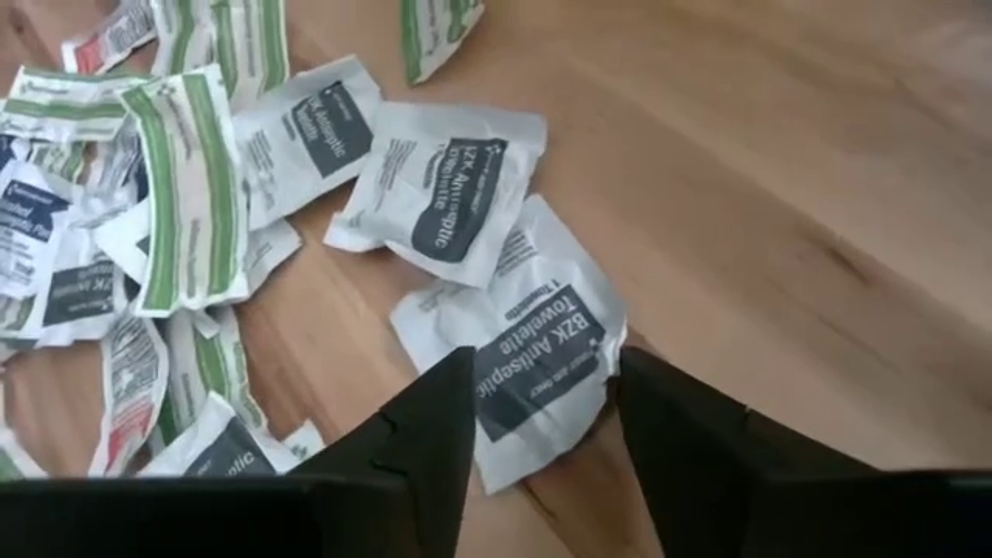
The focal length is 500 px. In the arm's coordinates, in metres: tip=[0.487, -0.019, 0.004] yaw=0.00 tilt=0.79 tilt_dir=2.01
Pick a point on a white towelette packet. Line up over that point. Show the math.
White towelette packet: pixel (520, 316)
Spot straight below the gripper: (559, 366)
Gap right in the picture ~ -0.009 m
Gap up in the picture ~ 0.012 m
Picture right, in the arm's axes = (cos(yaw), sin(yaw)) = (cos(0.00), sin(0.00)) = (1.000, 0.000)
Picture up, in the arm's axes = (-sin(yaw), cos(yaw)) = (0.000, 1.000)
Move = gap right * picture right + gap up * picture up = -0.009 * (1.000, 0.000) + 0.012 * (0.000, 1.000) = (-0.009, 0.012) m
Goal = tip + move = (0.487, -0.019) + (-0.009, 0.012) = (0.478, -0.007) m
Length of the move = sqrt((-0.009)**2 + 0.012**2) = 0.015 m
Lined up to begin with (within 0.02 m)? 0.015 < 0.02, so yes
